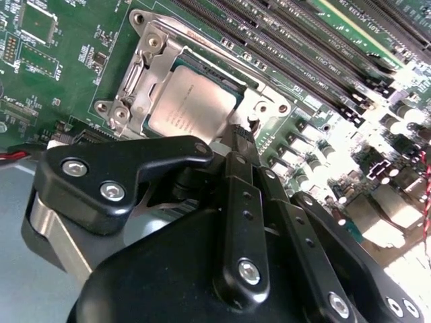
Estimate how far from the lens the thin silvery cpu cover near [251, 100] is. about 150 millimetres
Give the depth of pixel [68, 241] relative to the camera. about 67 millimetres
Please compare pixel [50, 37] and pixel [104, 237] and say which is nearer to the camera. pixel [104, 237]
From where the camera stands, is pixel [118, 187] or pixel [20, 273] closer? pixel [118, 187]
What distance separates pixel [214, 149] from the camera? about 135 millimetres
Estimate the real-world distance between the thin silvery cpu cover near [251, 100] and pixel [50, 37]. about 114 millimetres
How far does pixel [210, 75] lie from the point of view of this shot? about 148 millimetres
